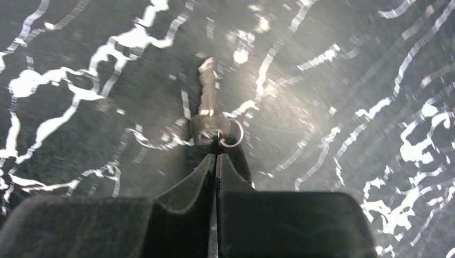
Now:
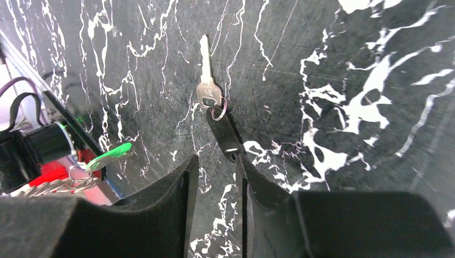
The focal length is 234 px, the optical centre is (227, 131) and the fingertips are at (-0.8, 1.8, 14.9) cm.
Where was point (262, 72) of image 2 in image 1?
[331, 187]
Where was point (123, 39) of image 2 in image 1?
[122, 119]
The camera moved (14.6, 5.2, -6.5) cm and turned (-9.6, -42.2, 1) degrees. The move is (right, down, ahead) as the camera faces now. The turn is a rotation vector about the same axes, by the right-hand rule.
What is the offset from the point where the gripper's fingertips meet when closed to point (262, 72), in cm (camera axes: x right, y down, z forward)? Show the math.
Match in image 1: (331, 187)
Lens distortion: small
Without the rotation = (331, 187) rotated by (9.6, 42.2, -1) degrees = (737, 180)
Disparity in x = 737 - 262 = 475 px
Pixels from centre = 737 - 227 = 510 px
Depth = (focal length × move right - pixels from centre × move ahead) / disparity = (234 × 14.6 - 510 × (-6.5)) / 475 = (3416.4 - (-3315)) / 475 = 6731.4 / 475 = 14.2 cm
Right of the camera = (x - centre x) × depth / focal length = (262 - 227) × 14.2 / 234 = 2.1 cm
Down from the camera = (y - centre y) × depth / focal length = (72 - 131) × 14.2 / 234 = -3.6 cm
From the fingertips = (right, down, depth) - fingertips = (2.1, -3.6, 14.2) - (-0.8, 1.8, 14.9) = (2.9, -5.4, -0.7) cm
Between the fingers? no
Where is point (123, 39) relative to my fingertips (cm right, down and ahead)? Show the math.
Match in image 1: (122, 119)
Lens distortion: small
Without the rotation = (122, 119) rotated by (9.6, 42.2, -1) degrees = (303, 79)
Disparity in x = 303 - 123 = 180 px
Pixels from centre = 303 - 227 = 76 px
Depth = (focal length × move right - pixels from centre × move ahead) / disparity = (234 × 14.6 - 76 × (-6.5)) / 180 = (3416.4 - (-494)) / 180 = 3910.4 / 180 = 21.7 cm
Right of the camera ≈ -9.8 cm
Down from the camera ≈ -8.6 cm
From the fingertips = (right, down, depth) - fingertips = (-9.8, -8.6, 21.7) - (-0.8, 1.8, 14.9) = (-9.0, -10.4, 6.8) cm
Between the fingers? no
